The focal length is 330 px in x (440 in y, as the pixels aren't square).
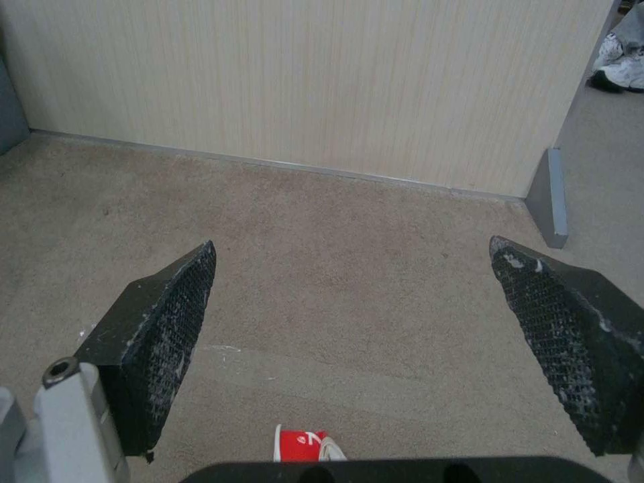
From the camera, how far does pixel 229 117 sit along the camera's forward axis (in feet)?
2.39

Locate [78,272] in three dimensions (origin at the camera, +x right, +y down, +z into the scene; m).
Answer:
(-0.387, 0.033, 0.514)

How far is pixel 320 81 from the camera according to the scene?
662 millimetres

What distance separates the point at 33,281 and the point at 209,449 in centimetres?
35.9

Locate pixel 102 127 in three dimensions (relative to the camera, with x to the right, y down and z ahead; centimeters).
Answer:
(-52.7, -20.9, 77.6)

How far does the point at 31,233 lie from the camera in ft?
1.82

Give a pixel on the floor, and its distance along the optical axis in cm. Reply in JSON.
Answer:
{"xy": [349, 268], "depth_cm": 57.8}

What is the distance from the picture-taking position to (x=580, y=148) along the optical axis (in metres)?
1.01

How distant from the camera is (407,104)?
2.198ft

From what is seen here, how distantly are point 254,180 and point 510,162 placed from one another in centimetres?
56.4

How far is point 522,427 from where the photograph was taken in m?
0.42

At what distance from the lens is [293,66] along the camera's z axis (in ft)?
2.13

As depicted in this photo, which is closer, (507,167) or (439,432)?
(439,432)

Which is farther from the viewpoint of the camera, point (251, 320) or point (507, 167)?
point (507, 167)

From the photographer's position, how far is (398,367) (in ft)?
1.51

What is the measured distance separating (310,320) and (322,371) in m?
0.07

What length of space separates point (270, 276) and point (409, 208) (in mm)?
340

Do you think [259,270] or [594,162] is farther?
[594,162]
